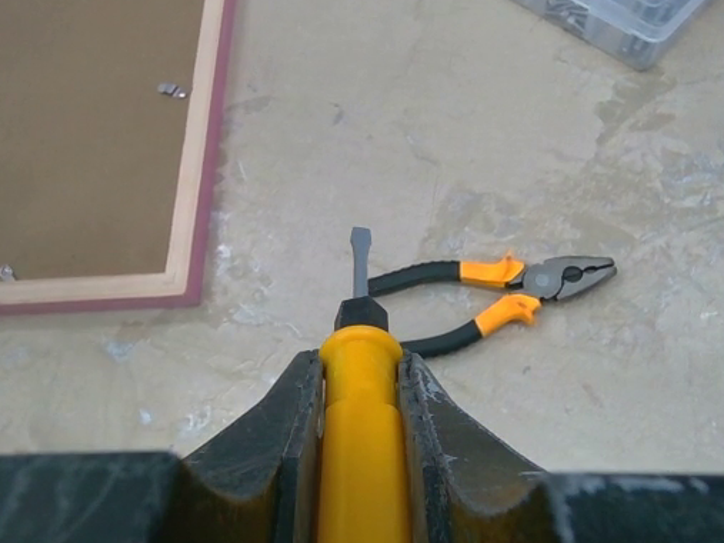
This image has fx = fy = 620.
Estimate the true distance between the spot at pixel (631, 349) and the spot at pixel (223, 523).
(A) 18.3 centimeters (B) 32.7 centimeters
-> (B)
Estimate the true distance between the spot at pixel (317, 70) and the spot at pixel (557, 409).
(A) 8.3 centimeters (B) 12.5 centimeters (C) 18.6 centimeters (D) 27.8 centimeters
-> (D)
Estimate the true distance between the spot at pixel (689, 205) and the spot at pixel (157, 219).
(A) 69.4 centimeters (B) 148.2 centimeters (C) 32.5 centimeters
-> (C)
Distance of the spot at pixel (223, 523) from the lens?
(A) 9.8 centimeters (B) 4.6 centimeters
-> (B)
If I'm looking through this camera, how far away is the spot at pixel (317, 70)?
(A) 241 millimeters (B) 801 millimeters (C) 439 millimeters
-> (C)
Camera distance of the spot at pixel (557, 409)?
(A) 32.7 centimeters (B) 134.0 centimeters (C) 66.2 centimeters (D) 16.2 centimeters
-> (A)
